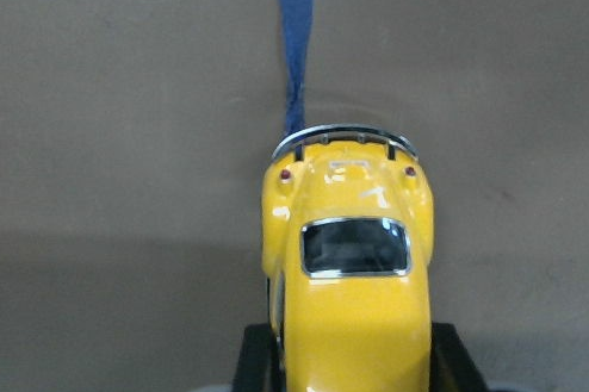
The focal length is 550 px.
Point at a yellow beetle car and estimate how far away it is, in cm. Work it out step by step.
Position in the image: (346, 188)
Endpoints: (268, 284), (427, 284)
Apparent size = 427 − 268 = 159 px
Real size ≈ 4.1 cm
Distance from the camera = focal length × real size ÷ apparent size = 550 × 4.1 ÷ 159 = 14.2 cm
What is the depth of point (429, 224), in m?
0.148
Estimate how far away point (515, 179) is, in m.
0.174
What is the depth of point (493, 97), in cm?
16.8
